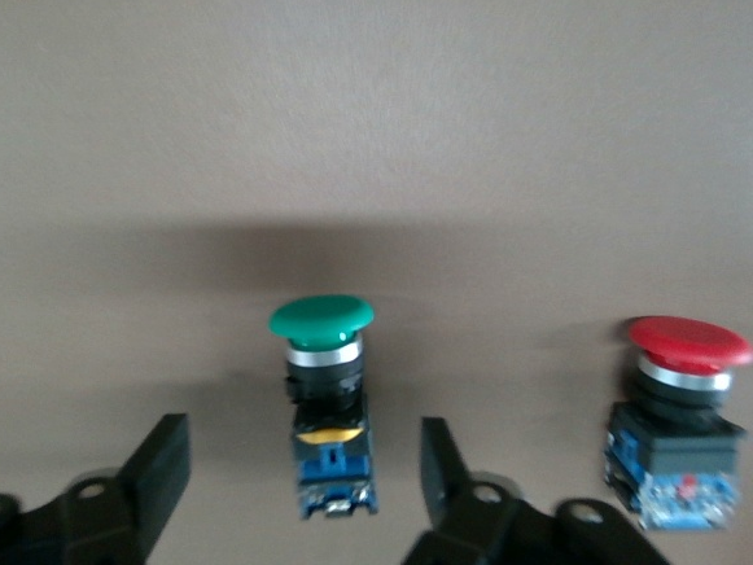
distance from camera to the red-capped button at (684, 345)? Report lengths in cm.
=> around 18 centimetres
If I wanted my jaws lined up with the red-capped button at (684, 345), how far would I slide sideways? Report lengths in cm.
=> right: 14 centimetres
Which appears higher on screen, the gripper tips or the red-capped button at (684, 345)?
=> the red-capped button at (684, 345)
